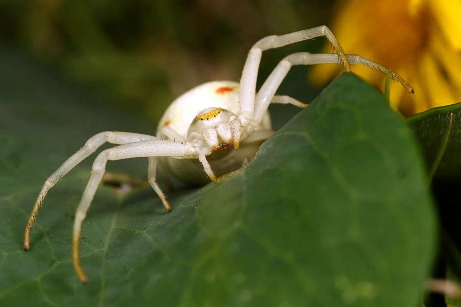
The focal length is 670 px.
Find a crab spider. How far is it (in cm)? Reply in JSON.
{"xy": [203, 128], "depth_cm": 4.4}
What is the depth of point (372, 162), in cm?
3.0
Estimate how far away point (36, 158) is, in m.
0.052
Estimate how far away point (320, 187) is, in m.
0.030
